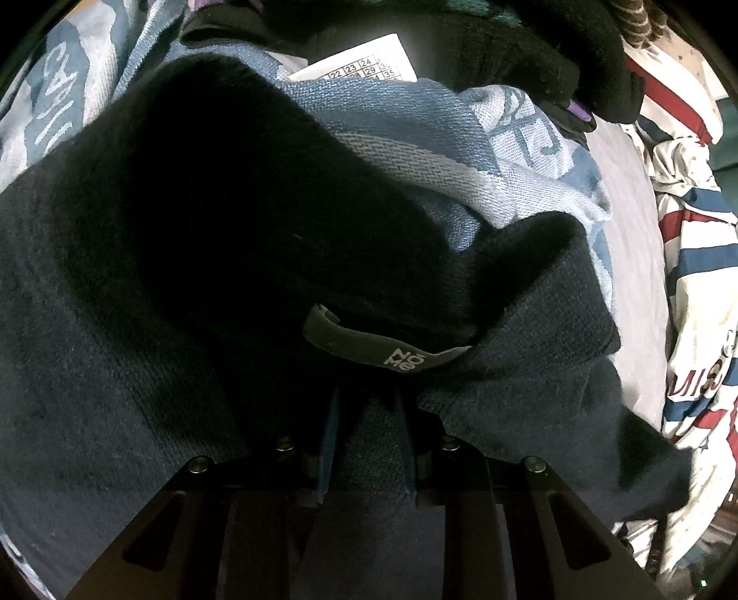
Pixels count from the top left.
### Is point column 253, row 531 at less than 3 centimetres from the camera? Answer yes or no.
No.

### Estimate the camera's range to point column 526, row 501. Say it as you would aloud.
Five centimetres.

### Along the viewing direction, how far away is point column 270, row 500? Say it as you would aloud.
Six centimetres.

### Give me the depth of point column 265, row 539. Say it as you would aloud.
Four centimetres.

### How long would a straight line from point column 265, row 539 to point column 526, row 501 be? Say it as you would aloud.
Seven centimetres.

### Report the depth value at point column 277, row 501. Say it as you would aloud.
Six centimetres.

